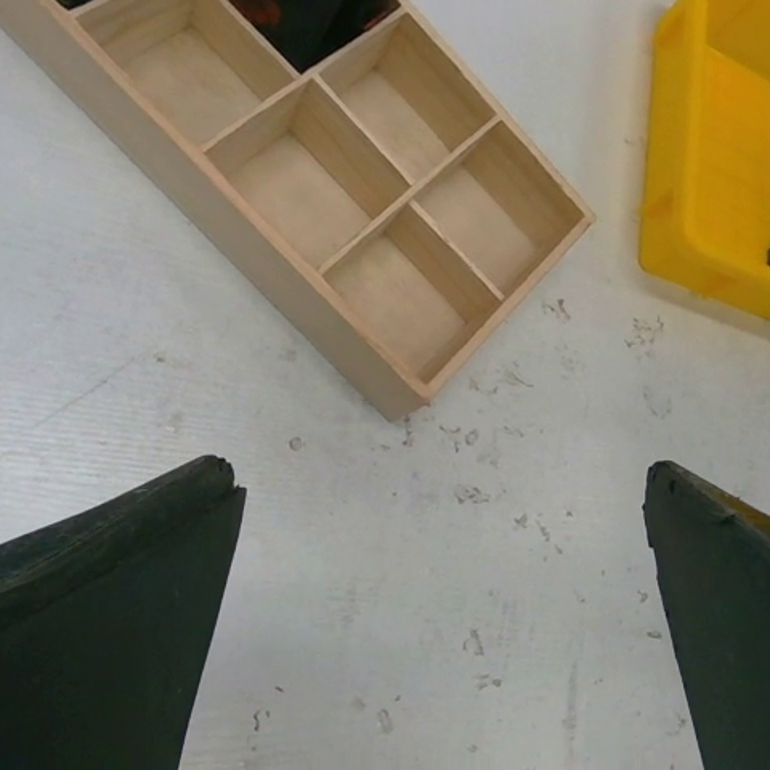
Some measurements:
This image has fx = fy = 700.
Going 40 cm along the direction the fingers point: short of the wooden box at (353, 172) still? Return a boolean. False
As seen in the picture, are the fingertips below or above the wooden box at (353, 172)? Below
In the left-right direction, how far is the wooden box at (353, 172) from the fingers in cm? 5.6 to the left
